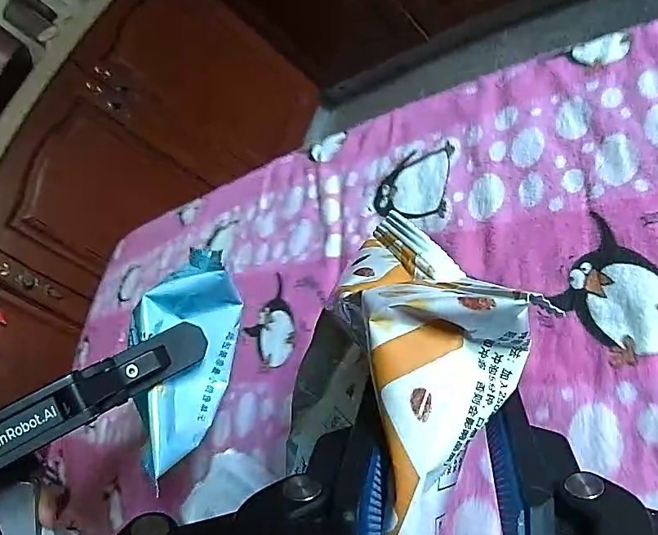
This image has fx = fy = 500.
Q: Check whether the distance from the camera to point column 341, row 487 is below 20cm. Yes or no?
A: Yes.
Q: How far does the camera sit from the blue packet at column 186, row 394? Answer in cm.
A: The camera is 21.4cm from the blue packet at column 186, row 394.
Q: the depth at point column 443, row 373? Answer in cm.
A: Approximately 9.6cm.
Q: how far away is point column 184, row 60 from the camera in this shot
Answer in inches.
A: Looks like 45.3in.
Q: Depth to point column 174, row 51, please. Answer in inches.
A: 44.5in.
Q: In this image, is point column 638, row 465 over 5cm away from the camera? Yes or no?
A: Yes.
